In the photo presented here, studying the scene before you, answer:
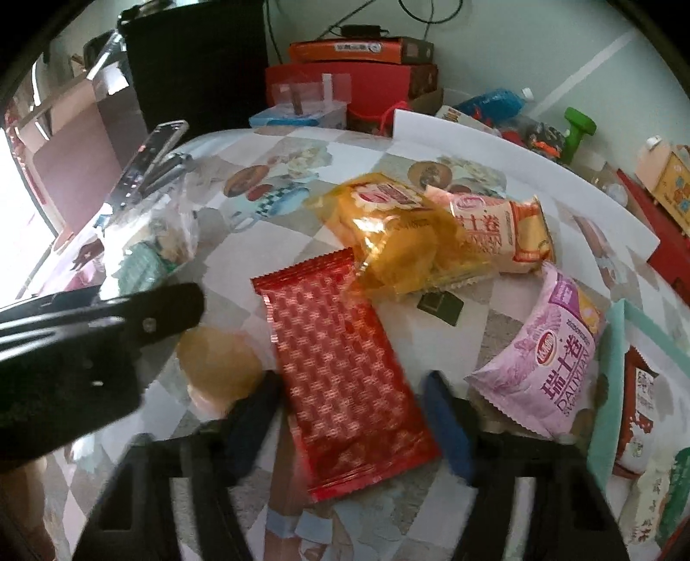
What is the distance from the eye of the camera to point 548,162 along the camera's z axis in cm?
20.5

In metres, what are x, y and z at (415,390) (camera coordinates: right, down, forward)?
(0.032, 0.041, 0.120)

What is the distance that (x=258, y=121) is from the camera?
0.351 m

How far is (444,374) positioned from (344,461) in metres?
0.064

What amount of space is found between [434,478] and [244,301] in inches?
5.43

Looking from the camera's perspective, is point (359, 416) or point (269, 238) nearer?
point (359, 416)

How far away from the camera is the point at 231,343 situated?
10.3 cm

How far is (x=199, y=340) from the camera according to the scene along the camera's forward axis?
0.315 ft

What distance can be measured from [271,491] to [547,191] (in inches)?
14.37

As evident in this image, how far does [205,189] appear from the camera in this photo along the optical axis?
219mm

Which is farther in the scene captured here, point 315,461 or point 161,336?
point 315,461

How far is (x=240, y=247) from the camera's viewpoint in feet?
0.566

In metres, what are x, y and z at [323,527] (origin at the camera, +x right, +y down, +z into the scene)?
(-0.011, 0.096, 0.084)

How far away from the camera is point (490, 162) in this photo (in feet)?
0.799

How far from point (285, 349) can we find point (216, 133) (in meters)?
0.425

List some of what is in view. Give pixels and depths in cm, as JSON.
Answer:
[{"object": "red packet", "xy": [345, 367], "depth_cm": 11.9}]

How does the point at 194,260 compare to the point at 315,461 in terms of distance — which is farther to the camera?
the point at 194,260

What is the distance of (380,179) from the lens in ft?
0.485
